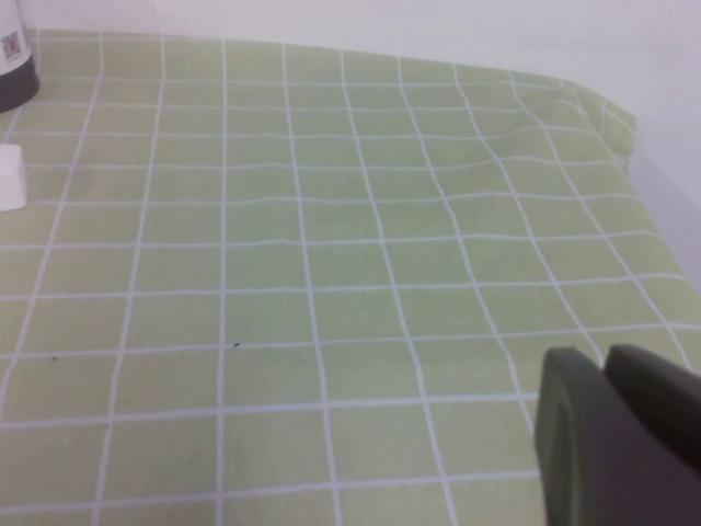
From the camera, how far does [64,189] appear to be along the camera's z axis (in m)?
0.41

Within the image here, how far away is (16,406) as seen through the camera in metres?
0.30

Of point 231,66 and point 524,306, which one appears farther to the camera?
point 231,66

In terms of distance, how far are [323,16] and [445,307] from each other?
29.4 centimetres

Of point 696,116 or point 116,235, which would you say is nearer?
point 116,235

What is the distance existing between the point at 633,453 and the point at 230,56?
0.53 meters

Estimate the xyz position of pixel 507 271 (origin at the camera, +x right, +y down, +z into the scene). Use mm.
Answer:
(102, 0, 404)

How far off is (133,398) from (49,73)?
31.8 centimetres

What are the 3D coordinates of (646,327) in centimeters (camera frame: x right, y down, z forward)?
(17.5, 3.3, 38.1)

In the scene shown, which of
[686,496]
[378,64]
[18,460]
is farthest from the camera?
[378,64]

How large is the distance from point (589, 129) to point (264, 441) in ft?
1.24

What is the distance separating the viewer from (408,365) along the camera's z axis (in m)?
0.34

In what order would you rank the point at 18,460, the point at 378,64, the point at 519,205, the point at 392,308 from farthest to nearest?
the point at 378,64
the point at 519,205
the point at 392,308
the point at 18,460

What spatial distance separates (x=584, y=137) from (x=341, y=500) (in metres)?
0.36

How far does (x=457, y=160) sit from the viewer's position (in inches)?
19.21

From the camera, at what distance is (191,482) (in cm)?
28.2

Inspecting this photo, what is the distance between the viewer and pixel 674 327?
384mm

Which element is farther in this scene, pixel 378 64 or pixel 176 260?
pixel 378 64

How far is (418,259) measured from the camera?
403 mm

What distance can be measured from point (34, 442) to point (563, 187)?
1.211ft

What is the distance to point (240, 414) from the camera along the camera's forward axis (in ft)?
1.01

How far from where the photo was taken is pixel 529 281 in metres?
0.40

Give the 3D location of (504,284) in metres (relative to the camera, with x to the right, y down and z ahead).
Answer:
(0.098, 0.008, 0.395)
